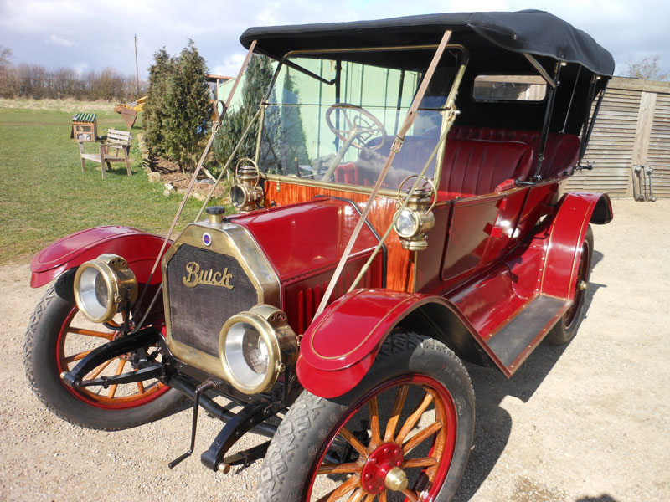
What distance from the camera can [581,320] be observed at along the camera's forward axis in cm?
425

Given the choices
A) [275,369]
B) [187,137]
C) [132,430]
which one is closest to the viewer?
[275,369]

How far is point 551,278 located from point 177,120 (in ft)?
27.0

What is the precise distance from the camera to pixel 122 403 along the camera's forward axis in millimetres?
2635

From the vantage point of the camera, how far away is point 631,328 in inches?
160

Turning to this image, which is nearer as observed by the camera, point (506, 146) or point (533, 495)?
point (533, 495)

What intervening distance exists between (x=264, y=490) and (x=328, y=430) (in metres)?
0.27

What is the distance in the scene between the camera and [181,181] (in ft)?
32.5

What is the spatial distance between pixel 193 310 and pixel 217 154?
6.91m

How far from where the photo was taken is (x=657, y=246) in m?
6.68

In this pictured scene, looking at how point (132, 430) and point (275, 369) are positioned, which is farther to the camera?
point (132, 430)

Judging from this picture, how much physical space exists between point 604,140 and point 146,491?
1026cm

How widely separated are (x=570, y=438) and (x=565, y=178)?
2.25 meters

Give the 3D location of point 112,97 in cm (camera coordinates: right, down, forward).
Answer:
(-1661, -1148, 3528)

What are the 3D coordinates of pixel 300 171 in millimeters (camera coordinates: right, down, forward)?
(-205, -472, 2787)

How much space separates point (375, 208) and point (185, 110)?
8351 mm

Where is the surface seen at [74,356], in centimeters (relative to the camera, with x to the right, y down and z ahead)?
(-138, 56, 251)

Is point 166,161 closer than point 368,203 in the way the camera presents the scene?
No

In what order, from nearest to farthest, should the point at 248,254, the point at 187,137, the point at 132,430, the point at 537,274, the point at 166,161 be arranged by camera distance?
the point at 248,254, the point at 132,430, the point at 537,274, the point at 187,137, the point at 166,161

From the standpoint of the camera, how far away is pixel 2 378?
3.06 metres

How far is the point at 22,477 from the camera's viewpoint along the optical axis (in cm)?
228

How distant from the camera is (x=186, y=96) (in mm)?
9508

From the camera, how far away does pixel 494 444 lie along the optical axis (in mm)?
2578
